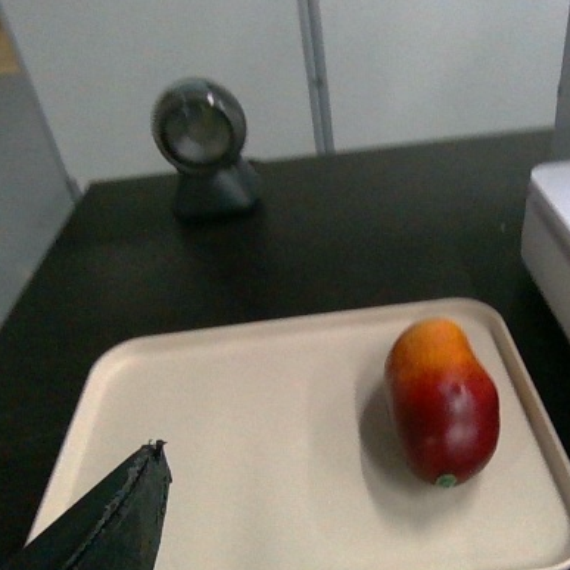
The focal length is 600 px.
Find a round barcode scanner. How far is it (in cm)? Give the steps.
Location: (198, 120)
Opposite edges: (188, 78), (219, 216)
Size in pixels = √((219 - 188)² + (216 - 78)²) = 141 px
Actual size ≈ 13.3 cm
Distance from the camera = focal length · actual size / size in pixels = 600 · 13.3 / 141 = 56.6 cm
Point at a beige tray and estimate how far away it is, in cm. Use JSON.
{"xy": [299, 510], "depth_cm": 33.6}
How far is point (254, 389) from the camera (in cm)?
41.5
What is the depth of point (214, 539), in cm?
32.7
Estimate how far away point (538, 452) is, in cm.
34.9
